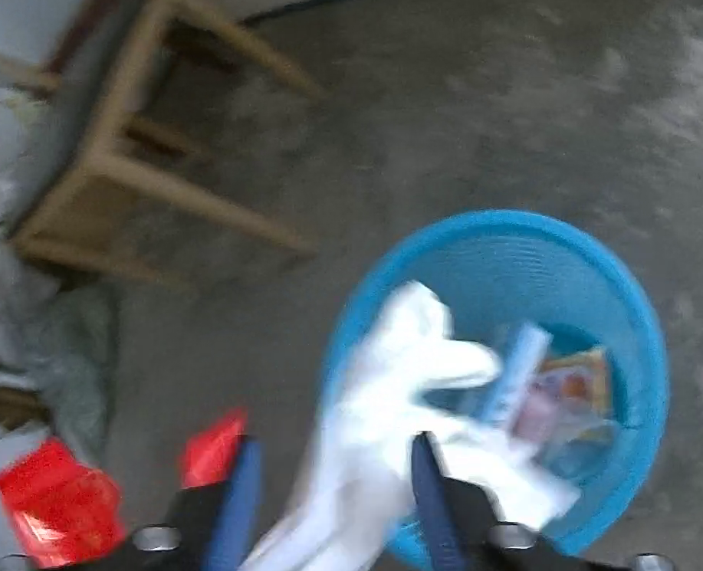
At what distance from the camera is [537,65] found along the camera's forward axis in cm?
57.6

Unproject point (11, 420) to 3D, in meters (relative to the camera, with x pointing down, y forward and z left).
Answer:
(0.425, 1.246, 1.152)

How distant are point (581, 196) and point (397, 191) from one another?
0.867 feet

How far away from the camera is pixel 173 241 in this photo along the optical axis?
103.9 cm

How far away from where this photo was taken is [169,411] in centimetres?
86.5

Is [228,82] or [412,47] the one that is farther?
[228,82]

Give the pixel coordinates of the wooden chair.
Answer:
(123, 135)

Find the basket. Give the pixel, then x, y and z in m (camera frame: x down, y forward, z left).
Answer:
[641,382], at (0.056, 0.251, -0.182)

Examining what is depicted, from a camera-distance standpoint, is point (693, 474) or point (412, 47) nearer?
point (693, 474)

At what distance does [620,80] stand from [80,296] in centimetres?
126.0

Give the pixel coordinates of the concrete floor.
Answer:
(474,151)

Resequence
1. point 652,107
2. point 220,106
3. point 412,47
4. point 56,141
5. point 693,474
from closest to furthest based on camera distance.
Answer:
point 693,474, point 652,107, point 56,141, point 412,47, point 220,106

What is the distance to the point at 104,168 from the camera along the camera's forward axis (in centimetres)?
46.3

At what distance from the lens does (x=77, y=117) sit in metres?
0.494

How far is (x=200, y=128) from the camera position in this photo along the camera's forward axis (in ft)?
3.687

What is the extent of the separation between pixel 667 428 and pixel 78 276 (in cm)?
142.9

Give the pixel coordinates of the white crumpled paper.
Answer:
(382, 427)

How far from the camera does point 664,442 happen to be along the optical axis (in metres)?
0.365

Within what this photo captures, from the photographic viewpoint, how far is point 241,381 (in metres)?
0.756

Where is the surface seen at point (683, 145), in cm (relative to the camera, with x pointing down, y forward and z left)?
(-17.1, 42.6, -37.8)

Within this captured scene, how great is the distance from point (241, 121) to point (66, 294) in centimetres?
65.2
